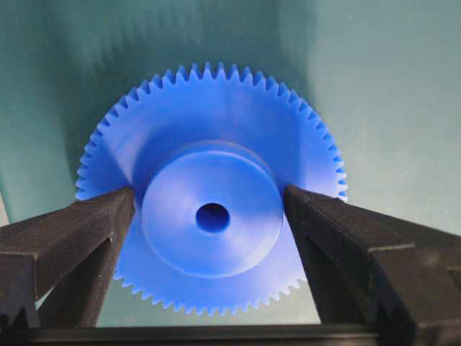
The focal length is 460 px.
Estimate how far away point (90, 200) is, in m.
0.140
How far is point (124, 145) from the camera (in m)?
0.167
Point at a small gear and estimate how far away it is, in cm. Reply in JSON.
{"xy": [210, 190], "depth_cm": 16.5}
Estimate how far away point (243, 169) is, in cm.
16.2
